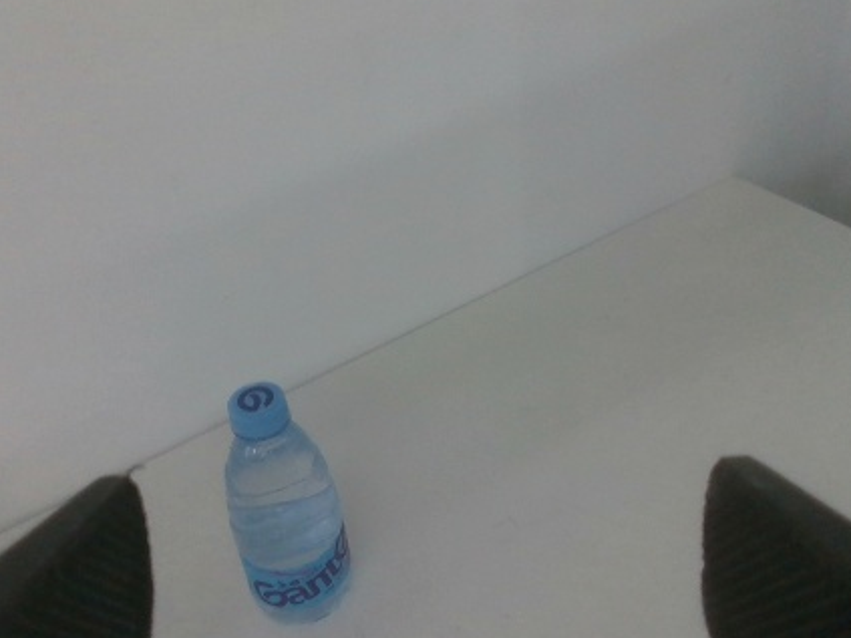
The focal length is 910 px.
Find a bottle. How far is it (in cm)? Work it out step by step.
Position in the image: (284, 502)
Endpoints: (230, 515), (334, 489)
Size in pixels = √((334 - 230)² + (515 - 489)²) = 107 px
True size ≈ 6.0 cm
Depth = focal length × true size / size in pixels = 910 × 6.0 / 107 = 51.0 cm
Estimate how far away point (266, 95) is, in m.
0.590
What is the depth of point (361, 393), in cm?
71.5
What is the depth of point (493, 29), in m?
0.662
